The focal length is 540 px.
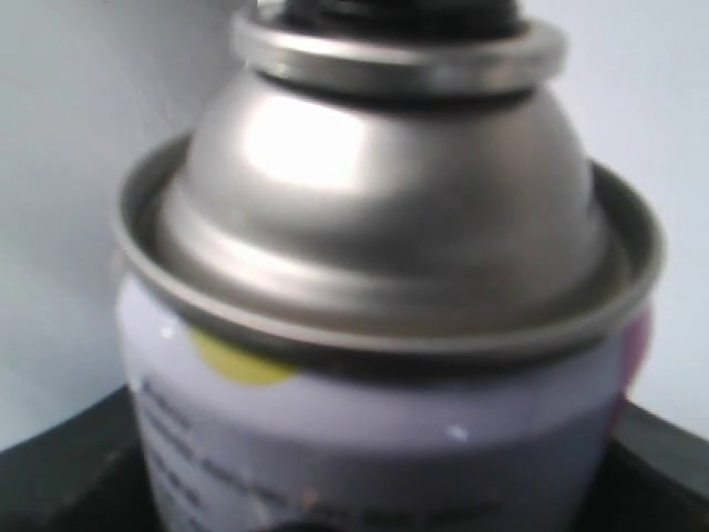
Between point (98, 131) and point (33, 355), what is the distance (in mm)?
210

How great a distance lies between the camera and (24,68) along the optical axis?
0.43 metres

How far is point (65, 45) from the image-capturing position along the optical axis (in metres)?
0.44

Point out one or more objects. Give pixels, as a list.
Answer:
- spray can (377,222)

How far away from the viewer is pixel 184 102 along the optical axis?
1.629ft

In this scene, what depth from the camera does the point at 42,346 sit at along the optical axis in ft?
1.63

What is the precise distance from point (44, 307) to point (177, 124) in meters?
0.20

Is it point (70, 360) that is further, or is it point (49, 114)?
point (70, 360)

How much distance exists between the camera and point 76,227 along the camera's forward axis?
484mm

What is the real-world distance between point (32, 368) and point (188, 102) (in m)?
0.28

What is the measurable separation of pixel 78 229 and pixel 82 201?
0.03 meters

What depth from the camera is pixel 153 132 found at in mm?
491

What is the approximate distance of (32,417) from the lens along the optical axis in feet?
1.68

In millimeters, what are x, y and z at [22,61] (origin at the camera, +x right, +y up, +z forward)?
(-255, 139, 426)

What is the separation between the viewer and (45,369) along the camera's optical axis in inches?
19.87

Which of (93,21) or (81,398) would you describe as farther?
(81,398)

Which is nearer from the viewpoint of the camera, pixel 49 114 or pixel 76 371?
pixel 49 114

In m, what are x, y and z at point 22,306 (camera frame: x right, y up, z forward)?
(-0.287, -0.057, 0.479)
